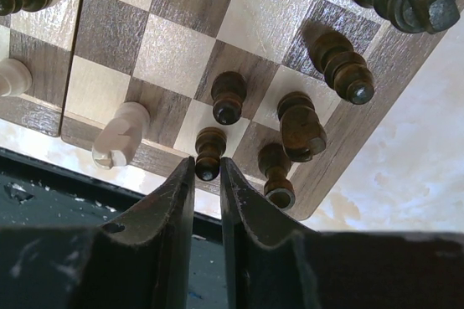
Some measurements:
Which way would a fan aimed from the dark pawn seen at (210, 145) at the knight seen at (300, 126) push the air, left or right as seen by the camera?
right

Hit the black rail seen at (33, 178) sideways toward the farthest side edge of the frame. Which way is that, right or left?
right

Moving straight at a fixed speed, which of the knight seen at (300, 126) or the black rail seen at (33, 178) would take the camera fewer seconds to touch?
the knight

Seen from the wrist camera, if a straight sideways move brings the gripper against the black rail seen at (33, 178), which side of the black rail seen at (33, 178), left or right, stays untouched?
left

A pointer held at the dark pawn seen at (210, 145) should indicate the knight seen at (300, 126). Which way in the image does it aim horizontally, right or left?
right

